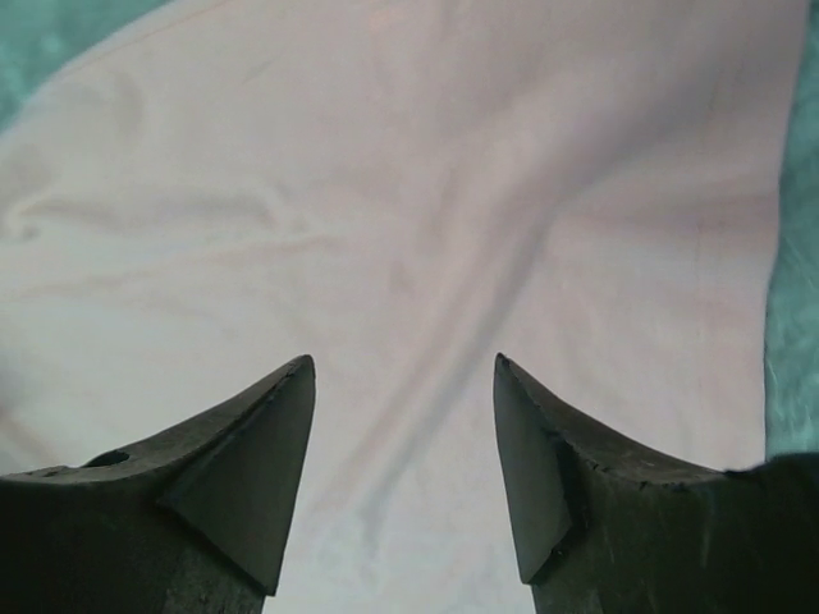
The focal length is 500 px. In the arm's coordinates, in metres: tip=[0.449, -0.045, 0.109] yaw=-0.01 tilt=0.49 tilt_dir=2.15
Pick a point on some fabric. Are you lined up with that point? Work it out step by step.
Fabric: pixel (397, 191)
Spot straight below the gripper: (465, 258)
Gap right in the picture ≈ -0.031 m
Gap up in the picture ≈ 0.029 m
Picture right, in the arm's axes = (cos(yaw), sin(yaw)) = (cos(-0.01), sin(-0.01)) = (1.000, -0.010)
Picture up, in the arm's axes = (-sin(yaw), cos(yaw)) = (0.010, 1.000)
Move = gap right · picture right + gap up · picture up = -0.031 · (1.000, -0.010) + 0.029 · (0.010, 1.000) = (-0.031, 0.029) m
Goal = tip + move = (0.449, -0.045) + (-0.031, 0.029) = (0.418, -0.016) m
Distance to move = √((-0.031)² + 0.029²) = 0.042 m
Lined up (within 0.02 m)? 0.042 ≥ 0.02, so no
